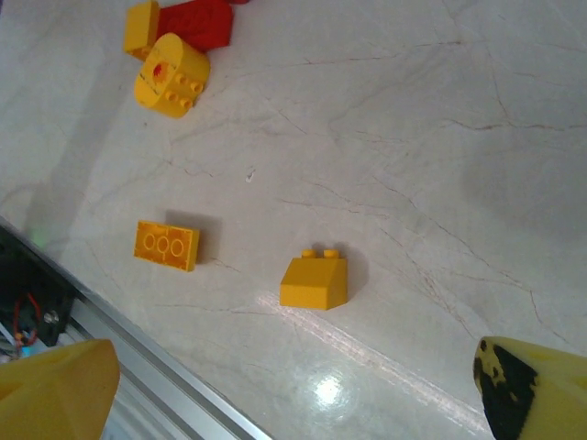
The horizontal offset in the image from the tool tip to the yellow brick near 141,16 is 127mm to the left.
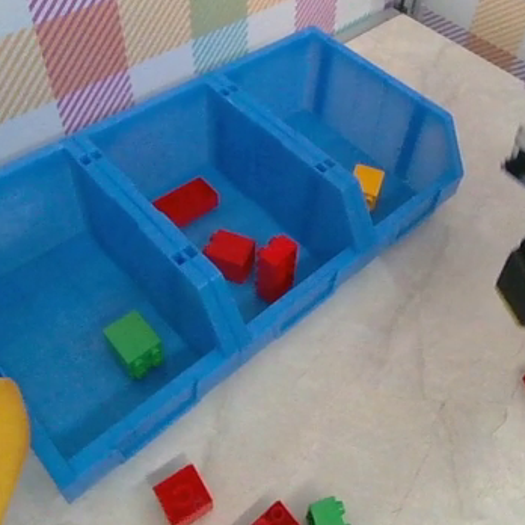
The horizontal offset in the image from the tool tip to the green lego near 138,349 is 144mm to the left.
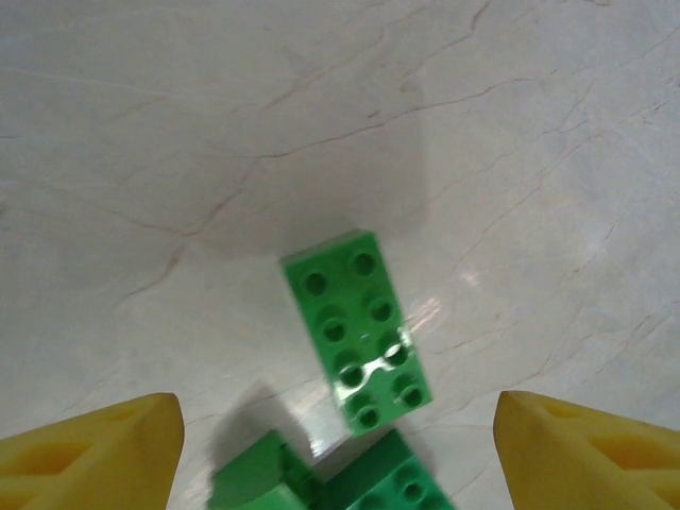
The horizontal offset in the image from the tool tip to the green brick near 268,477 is 22mm to the left.
